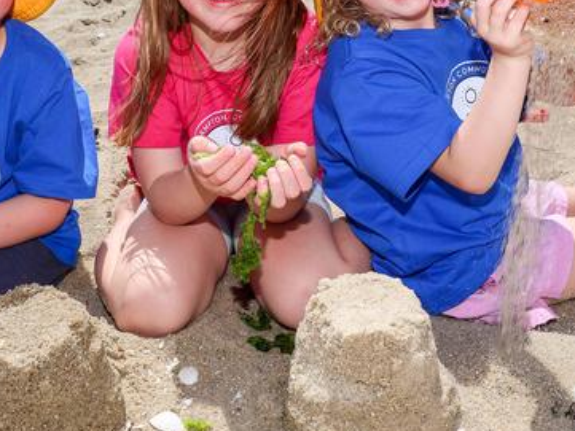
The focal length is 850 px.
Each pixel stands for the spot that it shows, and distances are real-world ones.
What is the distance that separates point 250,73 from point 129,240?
661 mm

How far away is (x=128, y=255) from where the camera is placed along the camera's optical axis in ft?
8.63

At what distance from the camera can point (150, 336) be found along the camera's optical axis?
246 cm

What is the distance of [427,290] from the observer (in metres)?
2.52

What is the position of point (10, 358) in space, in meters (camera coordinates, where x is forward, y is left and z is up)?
(1.78, 0.58, -0.30)

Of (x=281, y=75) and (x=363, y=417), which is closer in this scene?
(x=363, y=417)

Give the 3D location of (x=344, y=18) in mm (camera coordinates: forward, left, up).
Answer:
(2386, -162, 558)

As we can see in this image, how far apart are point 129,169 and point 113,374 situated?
1255 millimetres

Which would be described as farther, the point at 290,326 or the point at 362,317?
the point at 290,326

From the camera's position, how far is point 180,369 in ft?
7.60

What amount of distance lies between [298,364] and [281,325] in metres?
0.56

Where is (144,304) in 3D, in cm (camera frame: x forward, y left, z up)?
(244, 41, -26)

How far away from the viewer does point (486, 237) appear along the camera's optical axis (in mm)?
2499

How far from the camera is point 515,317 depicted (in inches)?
97.7

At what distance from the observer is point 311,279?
2.52 metres

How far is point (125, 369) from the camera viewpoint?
2.29 metres

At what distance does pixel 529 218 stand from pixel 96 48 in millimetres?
2862

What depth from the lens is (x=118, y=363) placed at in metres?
2.31

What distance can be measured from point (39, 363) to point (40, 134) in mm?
840

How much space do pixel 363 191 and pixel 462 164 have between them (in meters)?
0.39

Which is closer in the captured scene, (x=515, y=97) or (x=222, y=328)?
(x=515, y=97)
